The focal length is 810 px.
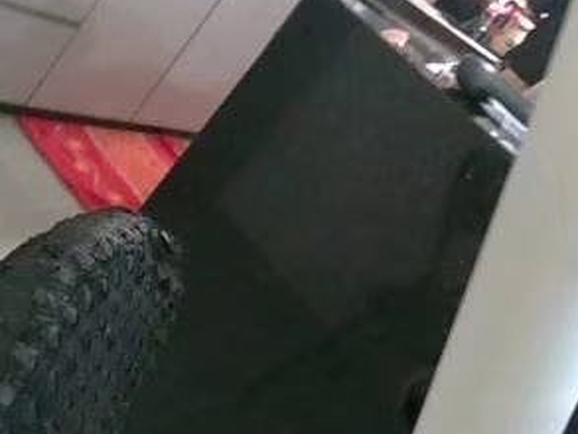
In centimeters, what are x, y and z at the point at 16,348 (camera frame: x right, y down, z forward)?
(-2.2, 1.1, 6.9)

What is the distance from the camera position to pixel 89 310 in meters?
0.08

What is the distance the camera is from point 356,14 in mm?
821

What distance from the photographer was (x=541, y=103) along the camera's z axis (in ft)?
0.59

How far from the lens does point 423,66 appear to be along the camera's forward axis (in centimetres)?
78.5

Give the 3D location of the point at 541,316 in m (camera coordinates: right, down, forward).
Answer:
(0.058, 0.023, 0.181)

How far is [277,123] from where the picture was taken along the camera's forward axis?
84.9cm

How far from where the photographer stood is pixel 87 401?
0.255ft

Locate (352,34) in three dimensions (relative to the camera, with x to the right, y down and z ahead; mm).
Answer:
(66, -190, 819)

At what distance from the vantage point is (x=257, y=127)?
86.0 centimetres

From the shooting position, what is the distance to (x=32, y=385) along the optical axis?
0.07 metres

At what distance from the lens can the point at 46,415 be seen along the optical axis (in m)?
0.07
